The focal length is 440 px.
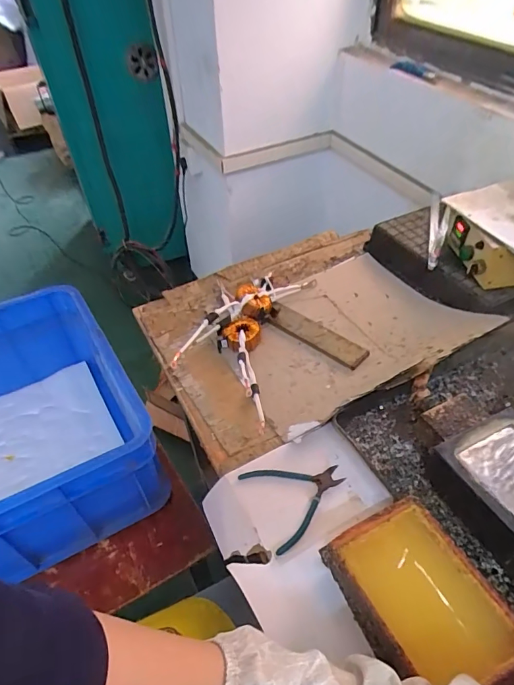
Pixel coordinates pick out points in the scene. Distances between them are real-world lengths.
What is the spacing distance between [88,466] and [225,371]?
333 mm

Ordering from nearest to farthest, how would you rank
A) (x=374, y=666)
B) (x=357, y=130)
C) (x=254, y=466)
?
1. (x=374, y=666)
2. (x=254, y=466)
3. (x=357, y=130)

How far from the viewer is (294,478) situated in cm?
60.7

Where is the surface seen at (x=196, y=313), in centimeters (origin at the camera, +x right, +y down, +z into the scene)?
(-12.6, -5.3, 92.3)

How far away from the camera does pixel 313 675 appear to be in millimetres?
289

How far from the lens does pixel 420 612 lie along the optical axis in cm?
44.1

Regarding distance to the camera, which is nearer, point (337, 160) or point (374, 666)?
point (374, 666)

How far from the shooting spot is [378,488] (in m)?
0.588

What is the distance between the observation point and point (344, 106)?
1371 millimetres

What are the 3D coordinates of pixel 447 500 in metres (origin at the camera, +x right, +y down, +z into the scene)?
(0.263, 0.220, 0.571)

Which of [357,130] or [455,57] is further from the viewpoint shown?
[357,130]

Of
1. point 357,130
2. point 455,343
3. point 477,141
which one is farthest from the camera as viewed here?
point 357,130

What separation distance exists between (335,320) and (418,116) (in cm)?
65.6

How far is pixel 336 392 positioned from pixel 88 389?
0.505 m

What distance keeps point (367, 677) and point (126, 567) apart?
0.463 m

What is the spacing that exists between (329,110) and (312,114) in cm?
5.2

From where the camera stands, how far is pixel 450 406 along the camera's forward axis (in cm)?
60.9

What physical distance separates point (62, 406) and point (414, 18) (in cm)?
126.3

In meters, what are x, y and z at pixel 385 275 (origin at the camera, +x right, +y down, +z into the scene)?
(0.284, -0.140, 0.988)

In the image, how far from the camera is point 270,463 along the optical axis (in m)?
0.623

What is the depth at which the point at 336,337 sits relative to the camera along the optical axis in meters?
0.847

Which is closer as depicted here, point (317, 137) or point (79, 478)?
point (79, 478)

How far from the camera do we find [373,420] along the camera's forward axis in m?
0.677
